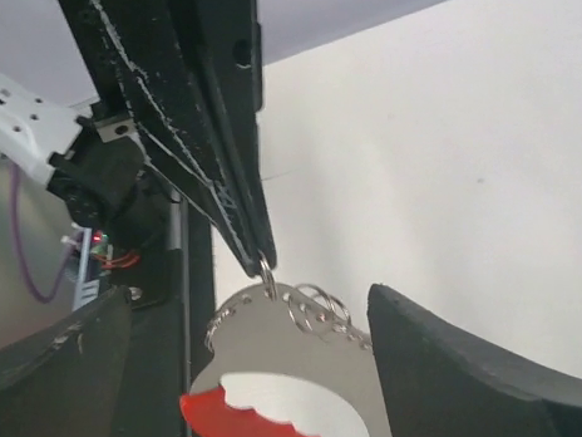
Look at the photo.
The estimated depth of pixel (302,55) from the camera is 66.5cm.
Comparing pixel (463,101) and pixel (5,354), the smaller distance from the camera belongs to pixel (5,354).
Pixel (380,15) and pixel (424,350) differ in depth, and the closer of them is pixel (424,350).
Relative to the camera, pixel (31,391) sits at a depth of 8.1cm.
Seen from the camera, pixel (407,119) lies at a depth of 54.4cm.
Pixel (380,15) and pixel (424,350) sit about 71.4cm from each other.
